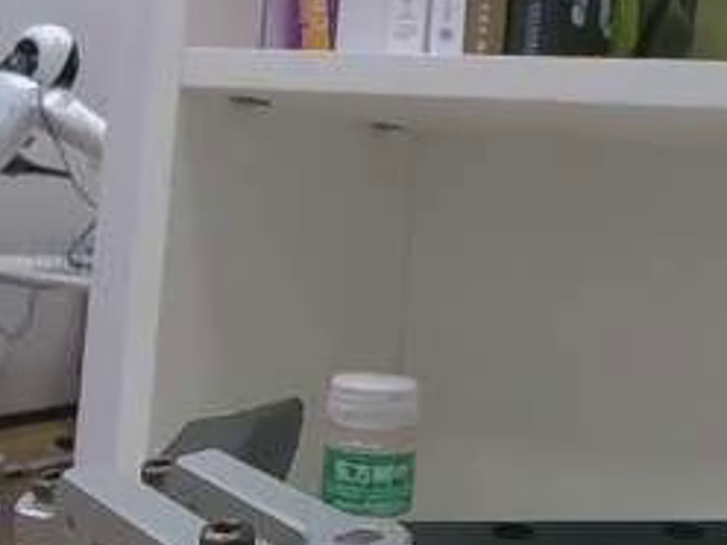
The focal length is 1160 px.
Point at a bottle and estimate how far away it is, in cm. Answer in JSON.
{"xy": [370, 449], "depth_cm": 49.5}
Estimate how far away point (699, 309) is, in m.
0.662
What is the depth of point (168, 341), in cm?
52.2
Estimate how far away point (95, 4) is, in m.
4.644
